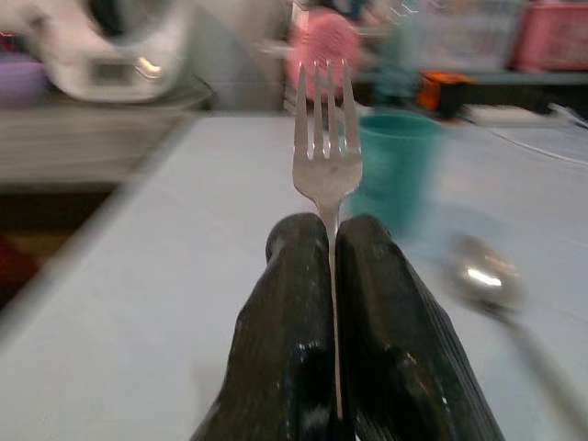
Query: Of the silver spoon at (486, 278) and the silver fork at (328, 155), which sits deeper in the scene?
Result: silver spoon
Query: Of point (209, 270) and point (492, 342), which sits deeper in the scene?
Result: point (209, 270)
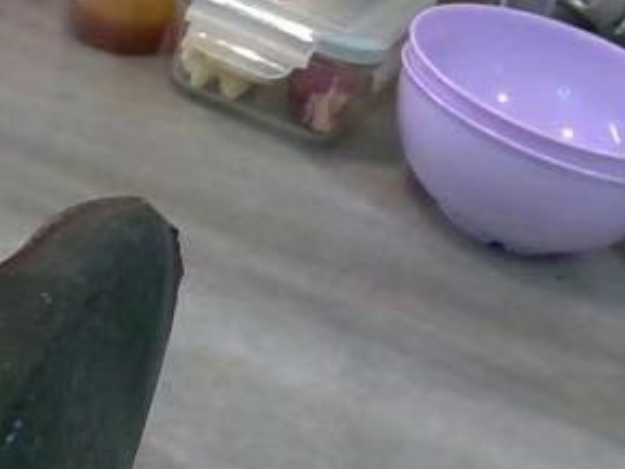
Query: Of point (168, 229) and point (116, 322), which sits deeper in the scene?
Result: point (168, 229)
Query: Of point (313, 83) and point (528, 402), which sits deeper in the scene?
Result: point (313, 83)
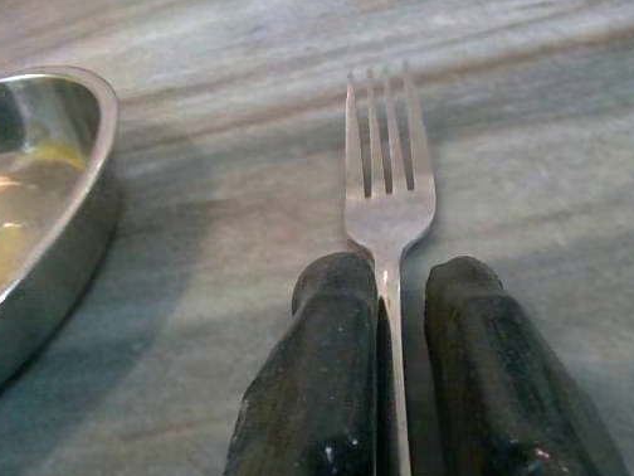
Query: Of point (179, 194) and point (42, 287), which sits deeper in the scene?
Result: point (179, 194)
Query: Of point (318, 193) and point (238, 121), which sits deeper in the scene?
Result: point (238, 121)
